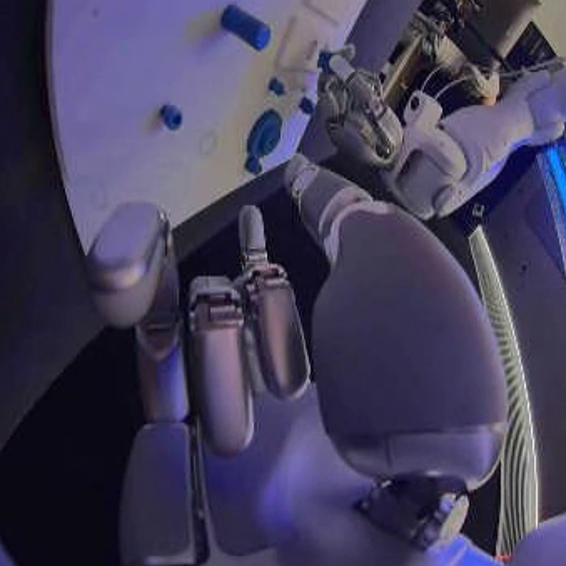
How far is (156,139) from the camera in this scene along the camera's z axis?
0.473 feet

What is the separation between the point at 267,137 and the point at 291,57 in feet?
0.296

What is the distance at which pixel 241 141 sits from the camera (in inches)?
10.09

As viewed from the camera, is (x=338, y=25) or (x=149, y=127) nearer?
(x=149, y=127)

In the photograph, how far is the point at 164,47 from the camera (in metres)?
0.098

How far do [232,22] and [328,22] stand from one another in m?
0.179

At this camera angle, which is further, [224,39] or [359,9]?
[359,9]

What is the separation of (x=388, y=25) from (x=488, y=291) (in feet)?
7.373

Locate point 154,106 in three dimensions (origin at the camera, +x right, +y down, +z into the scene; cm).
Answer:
(-9.2, -9.4, 12.2)

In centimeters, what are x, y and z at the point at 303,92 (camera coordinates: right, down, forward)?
(2.5, -23.1, 29.0)

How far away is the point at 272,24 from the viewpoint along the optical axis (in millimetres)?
154

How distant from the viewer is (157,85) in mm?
113

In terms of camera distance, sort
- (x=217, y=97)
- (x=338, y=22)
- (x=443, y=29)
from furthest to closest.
(x=443, y=29) > (x=338, y=22) > (x=217, y=97)

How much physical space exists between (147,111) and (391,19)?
0.531 metres

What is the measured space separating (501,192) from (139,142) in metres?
3.400

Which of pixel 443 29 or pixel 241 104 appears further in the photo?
pixel 443 29

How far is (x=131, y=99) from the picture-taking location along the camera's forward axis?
0.104 metres

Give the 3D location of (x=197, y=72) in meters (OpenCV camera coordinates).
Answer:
(-0.068, -0.122, 0.132)

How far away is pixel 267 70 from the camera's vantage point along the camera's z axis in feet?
0.658

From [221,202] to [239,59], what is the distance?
186mm

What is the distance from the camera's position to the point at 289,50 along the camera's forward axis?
7.65 inches

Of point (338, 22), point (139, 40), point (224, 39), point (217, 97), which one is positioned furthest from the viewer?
point (338, 22)

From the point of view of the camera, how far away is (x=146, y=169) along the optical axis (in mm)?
157
